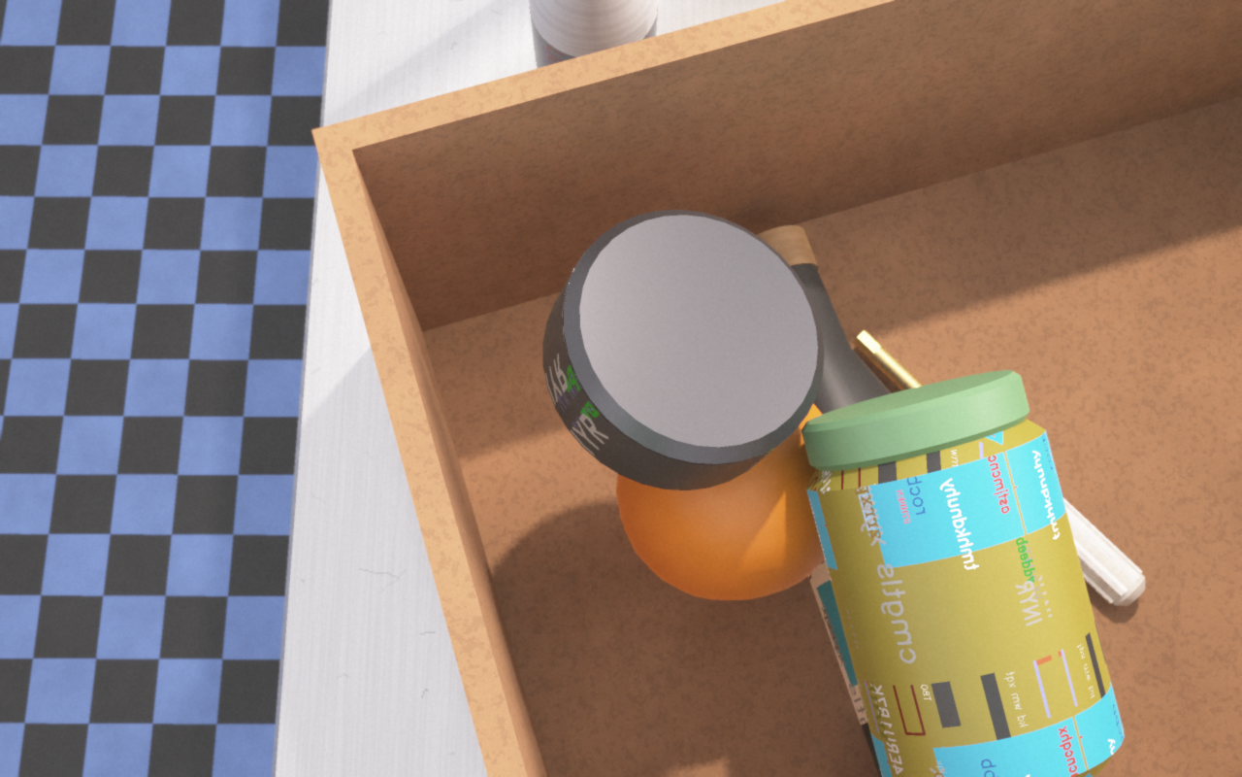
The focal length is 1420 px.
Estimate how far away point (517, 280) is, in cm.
57.8
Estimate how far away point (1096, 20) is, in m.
0.517
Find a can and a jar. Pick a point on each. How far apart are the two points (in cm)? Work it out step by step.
Can: pixel (682, 350), depth ≈ 42.9 cm
Jar: pixel (961, 584), depth ≈ 41.1 cm
Offset across the image ≈ 10.5 cm
Depth offset = 42.9 − 41.1 = 1.8 cm
Straight-line distance = √(offset across the image² + depth offset²) = √(10.5² + 1.8²) = 10.7 cm
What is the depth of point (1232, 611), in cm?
56.5
